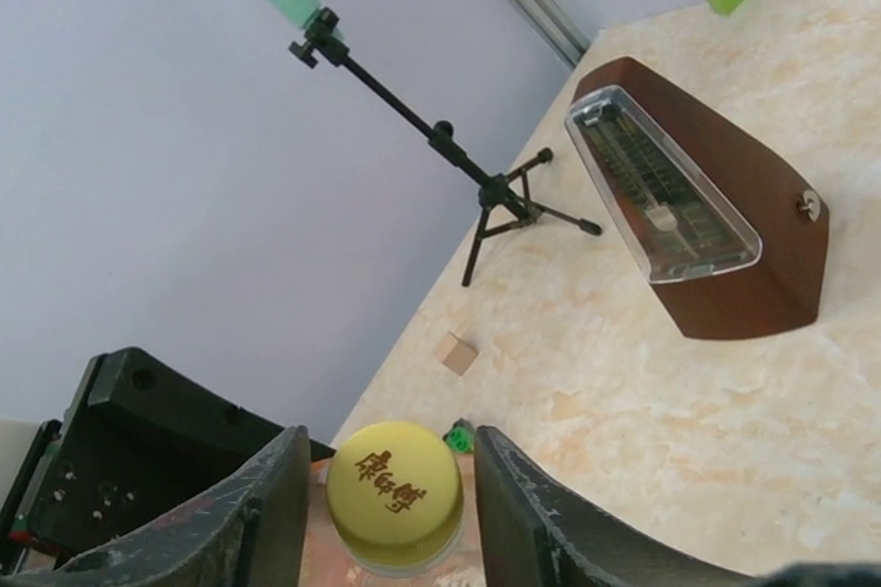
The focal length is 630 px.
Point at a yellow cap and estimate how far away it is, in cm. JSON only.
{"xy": [394, 495], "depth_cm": 13.2}
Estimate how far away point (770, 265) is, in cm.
37.8
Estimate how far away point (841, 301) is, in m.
0.392
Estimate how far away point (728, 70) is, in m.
0.585
